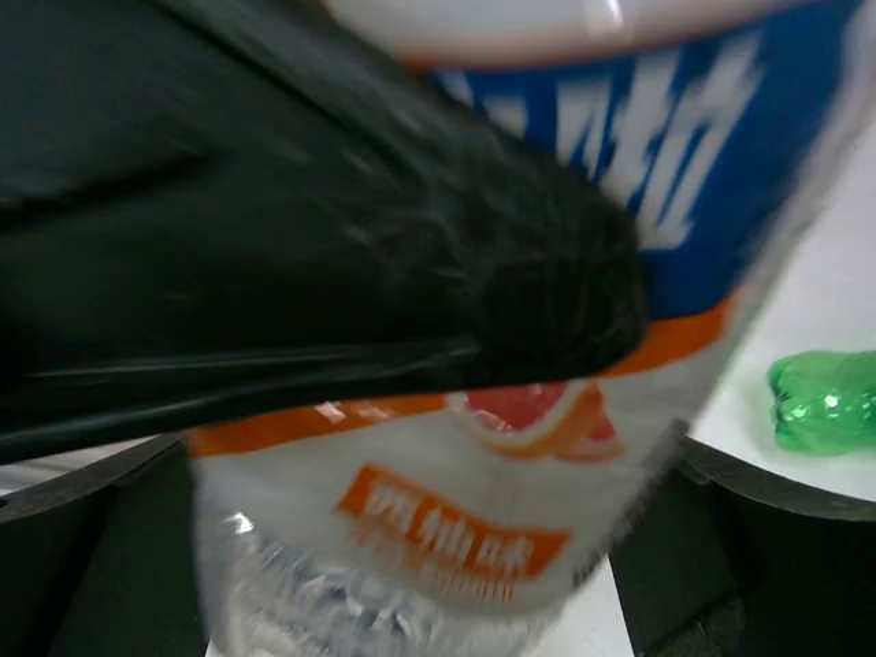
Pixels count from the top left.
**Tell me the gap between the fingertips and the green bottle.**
10.8 in

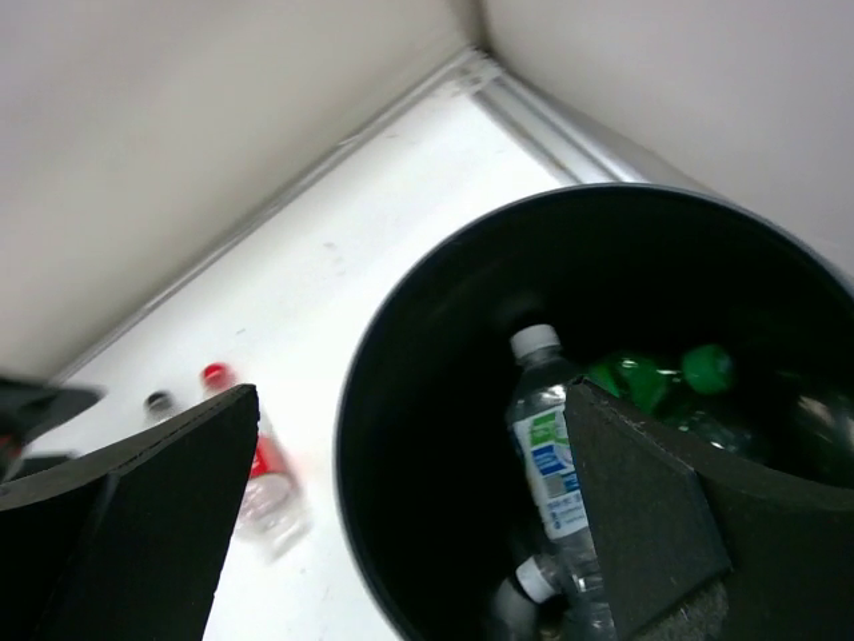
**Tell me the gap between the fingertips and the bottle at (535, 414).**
7.5 in

